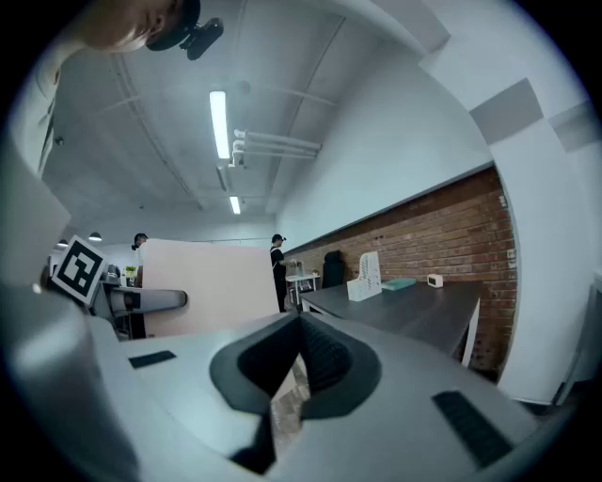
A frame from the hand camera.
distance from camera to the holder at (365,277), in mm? 889 mm
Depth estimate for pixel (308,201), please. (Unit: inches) 106.3 in
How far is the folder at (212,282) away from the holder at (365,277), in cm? 90.4 cm
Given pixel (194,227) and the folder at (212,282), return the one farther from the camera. Pixel (194,227)
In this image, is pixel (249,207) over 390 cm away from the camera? Yes
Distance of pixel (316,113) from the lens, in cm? 176.9 cm
